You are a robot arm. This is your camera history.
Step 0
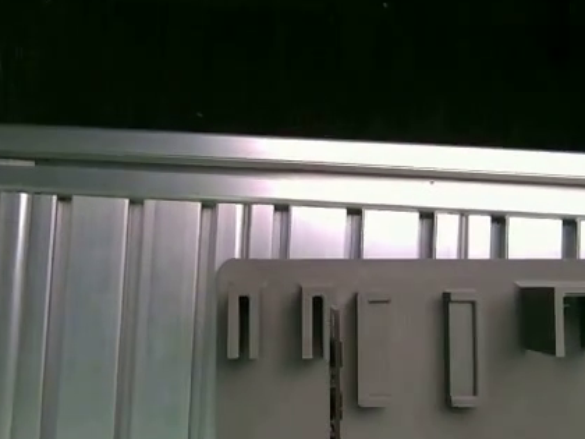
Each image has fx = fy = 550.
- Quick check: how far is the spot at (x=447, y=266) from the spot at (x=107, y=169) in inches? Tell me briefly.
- Approximately 7.5 inches.
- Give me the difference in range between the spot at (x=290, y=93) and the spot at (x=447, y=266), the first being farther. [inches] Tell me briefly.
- 32.4 inches.
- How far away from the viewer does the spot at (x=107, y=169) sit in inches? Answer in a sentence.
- The depth is 11.9 inches.
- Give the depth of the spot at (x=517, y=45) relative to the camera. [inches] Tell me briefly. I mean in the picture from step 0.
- Looks like 44.7 inches.
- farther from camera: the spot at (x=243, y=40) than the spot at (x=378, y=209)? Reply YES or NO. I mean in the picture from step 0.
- YES
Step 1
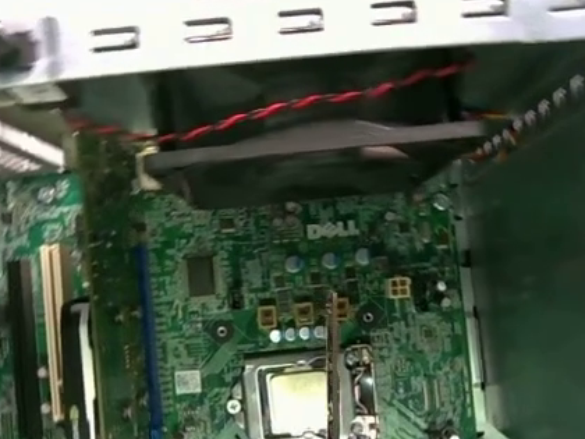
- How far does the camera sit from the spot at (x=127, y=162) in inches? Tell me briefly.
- Approximately 10.6 inches.
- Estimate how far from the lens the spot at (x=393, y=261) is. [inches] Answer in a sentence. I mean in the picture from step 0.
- I'd say 11.5 inches.
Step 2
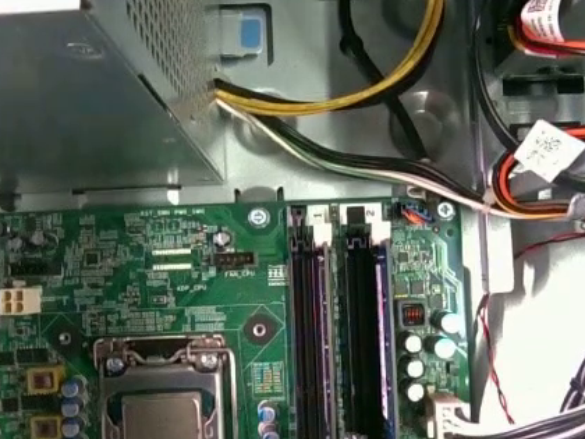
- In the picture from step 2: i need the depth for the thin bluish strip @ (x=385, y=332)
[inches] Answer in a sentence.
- The depth is 7.6 inches.
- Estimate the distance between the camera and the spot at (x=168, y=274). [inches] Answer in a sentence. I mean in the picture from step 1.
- Its depth is about 11.2 inches.
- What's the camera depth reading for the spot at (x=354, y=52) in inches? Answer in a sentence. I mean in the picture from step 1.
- The spot at (x=354, y=52) sits about 5.2 inches away.
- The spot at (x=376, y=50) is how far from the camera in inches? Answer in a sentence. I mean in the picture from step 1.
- It's 5.3 inches away.
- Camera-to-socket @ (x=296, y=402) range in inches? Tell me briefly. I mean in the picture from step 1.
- Estimated at 10.7 inches.
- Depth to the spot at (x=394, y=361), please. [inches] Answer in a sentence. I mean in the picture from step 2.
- It's about 7.5 inches away.
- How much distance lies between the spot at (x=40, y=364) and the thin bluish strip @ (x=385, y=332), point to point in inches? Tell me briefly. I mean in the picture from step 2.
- Estimated: 5.2 inches.
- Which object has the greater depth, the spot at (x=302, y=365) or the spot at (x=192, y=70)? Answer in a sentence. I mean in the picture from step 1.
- My answer is the spot at (x=302, y=365).
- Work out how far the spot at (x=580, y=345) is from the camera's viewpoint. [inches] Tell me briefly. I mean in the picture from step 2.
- Roughly 8.9 inches from the viewpoint.
